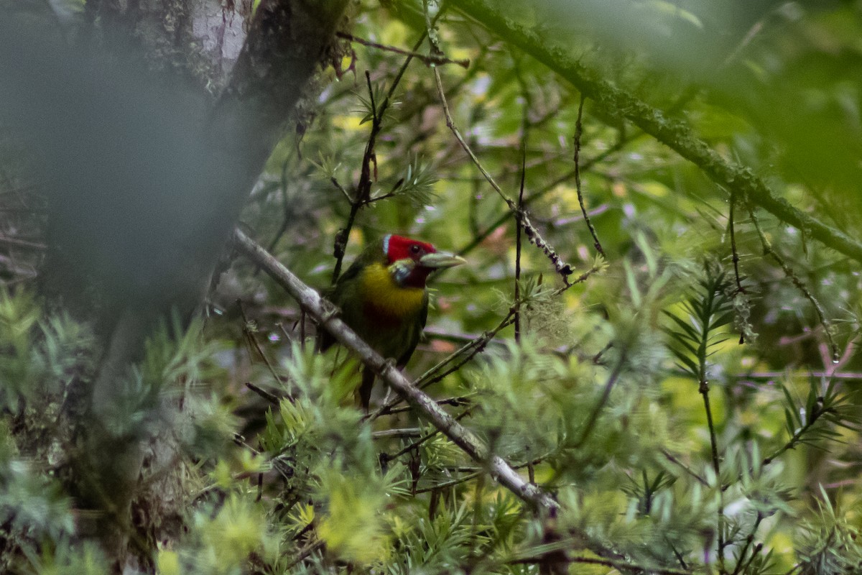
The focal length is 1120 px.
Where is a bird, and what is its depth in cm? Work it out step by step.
Position in the image: (387, 299)
Edges: (363, 407), (411, 238)
Size in pixels = sqrt((411 - 363)^2 + (407 - 238)^2) = 176 px
Physical size: about 15.2 cm
Distance from the camera = focal length * physical size / size in pixels = 1120 * 15.2 / 176 = 96.7 cm
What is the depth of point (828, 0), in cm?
39.6
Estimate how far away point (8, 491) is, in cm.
50.5
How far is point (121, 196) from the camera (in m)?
0.59
